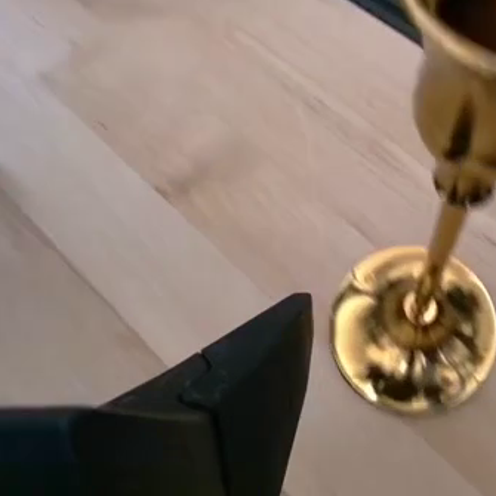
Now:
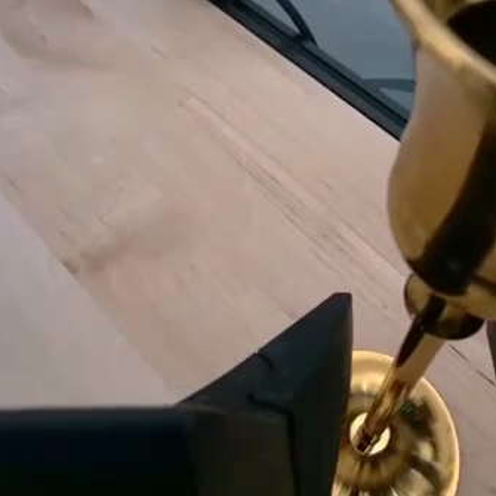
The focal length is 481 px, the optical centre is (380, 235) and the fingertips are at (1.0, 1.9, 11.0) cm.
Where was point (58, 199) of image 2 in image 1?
[142, 136]
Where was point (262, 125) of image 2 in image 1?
[306, 52]
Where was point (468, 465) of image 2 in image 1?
out of view
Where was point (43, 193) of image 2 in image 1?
[129, 132]
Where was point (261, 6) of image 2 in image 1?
out of view
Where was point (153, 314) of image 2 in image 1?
[236, 228]
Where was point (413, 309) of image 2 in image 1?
[442, 190]
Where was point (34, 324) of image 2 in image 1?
[145, 241]
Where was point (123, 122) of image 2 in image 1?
[184, 61]
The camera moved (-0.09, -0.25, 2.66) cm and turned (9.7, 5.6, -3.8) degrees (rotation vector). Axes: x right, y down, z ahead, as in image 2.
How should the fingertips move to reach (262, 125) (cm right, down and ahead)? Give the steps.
Match in image 1: (306, 52)
Lens distortion: small
Without the rotation = (306, 52) rotated by (-9.7, -5.6, 3.8) degrees = (271, 132)
Disparity in x = 271 - 262 = 9 px, too small to triangulate
Depth ≈ 24.2 cm
Right of the camera = (x - centre x) · depth / focal length = (262 - 380) · 24.2 / 481 = -5.9 cm
Down from the camera = (y - centre y) · depth / focal length = (125 - 235) · 24.2 / 481 = -5.5 cm
From the fingertips = (right, down, depth) - fingertips = (-5.9, -5.5, 24.2) - (1.0, 1.9, 11.0) = (-6.9, -7.4, 13.2) cm
If I closed now, would that point be between the fingertips? no
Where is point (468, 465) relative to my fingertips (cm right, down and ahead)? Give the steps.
Match in image 1: out of view, so can't triangulate
Depth ≈ 16.6 cm
Right of the camera = (x - centre x) · depth / focal length = (468 - 380) · 16.6 / 481 = 3.0 cm
Down from the camera = (y - centre y) · depth / focal length = (465 - 235) · 16.6 / 481 = 7.9 cm
From the fingertips = (right, down, depth) - fingertips = (3.0, 7.9, 16.6) - (1.0, 1.9, 11.0) = (2.0, 6.0, 5.6) cm
If I closed now, would that point be between the fingertips? no
